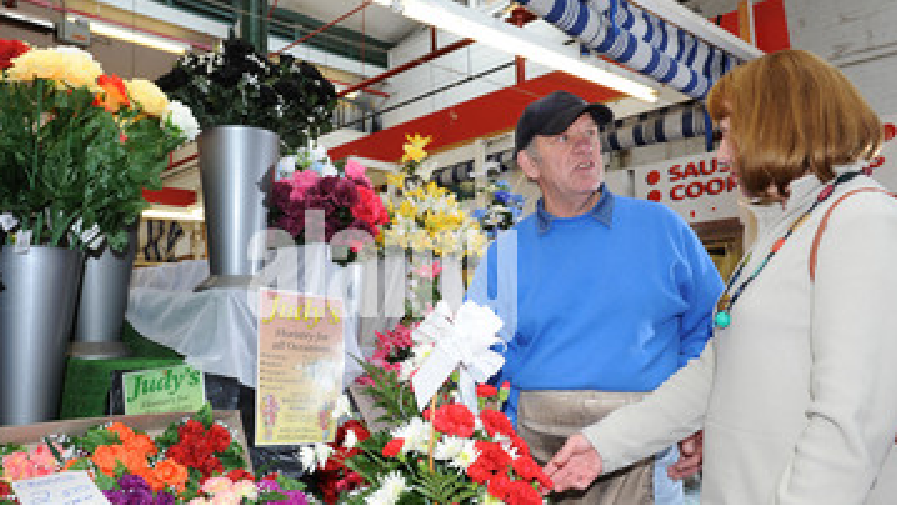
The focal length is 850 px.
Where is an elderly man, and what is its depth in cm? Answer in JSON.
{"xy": [593, 363], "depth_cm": 212.5}
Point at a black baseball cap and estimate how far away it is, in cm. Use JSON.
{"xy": [555, 116], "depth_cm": 230.6}
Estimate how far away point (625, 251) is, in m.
2.193
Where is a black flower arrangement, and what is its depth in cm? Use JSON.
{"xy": [253, 93], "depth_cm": 228.1}
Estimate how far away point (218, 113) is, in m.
2.274
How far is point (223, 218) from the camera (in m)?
2.270
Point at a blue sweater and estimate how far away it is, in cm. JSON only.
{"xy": [598, 298], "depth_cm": 215.2}
